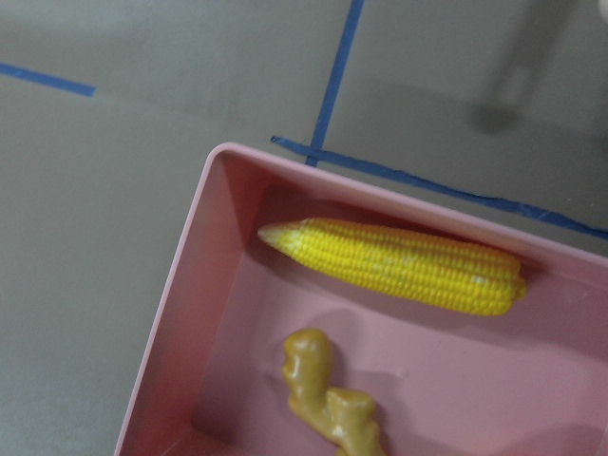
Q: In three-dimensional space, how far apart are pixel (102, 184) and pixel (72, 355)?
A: About 15.3 centimetres.
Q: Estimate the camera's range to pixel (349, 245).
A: Looks like 30.7 centimetres.
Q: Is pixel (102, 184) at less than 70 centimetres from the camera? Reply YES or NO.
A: YES.
